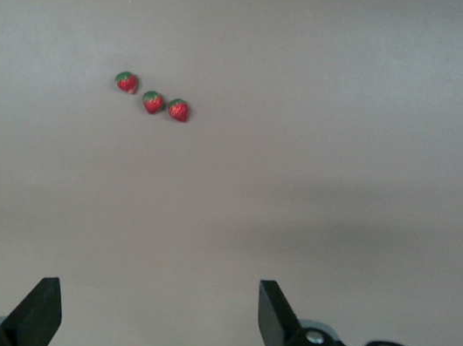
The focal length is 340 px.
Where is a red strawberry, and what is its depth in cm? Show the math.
Pixel: (127, 82)
Edges: (116, 76), (137, 87)
Span in the image = sqrt((137 - 116)**2 + (87 - 76)**2) = 24 px
Actual span ~ 3.7 cm
Depth = focal length * actual span / span in the image = 340 * 3.7 / 24 = 52.4 cm
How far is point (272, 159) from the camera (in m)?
0.58
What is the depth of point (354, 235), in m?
0.60
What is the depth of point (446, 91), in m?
0.54
